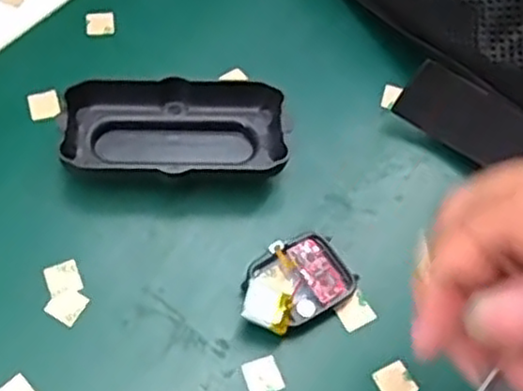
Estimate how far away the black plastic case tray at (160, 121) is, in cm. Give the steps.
Endpoints: (64, 129), (283, 129)
Real size ~ 11.2 cm
Apparent size = 283 - 64 = 219 px
Focal length ~ 710 px
Depth = focal length * real size / apparent size = 710 * 11.2 / 219 = 36.3 cm
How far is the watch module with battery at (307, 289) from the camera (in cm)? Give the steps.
Endpoints: (241, 316), (336, 251)
Real size ~ 5.3 cm
Apparent size = sqrt((336 - 241)**2 + (316 - 251)**2) = 115 px
Depth = focal length * real size / apparent size = 710 * 5.3 / 115 = 32.7 cm
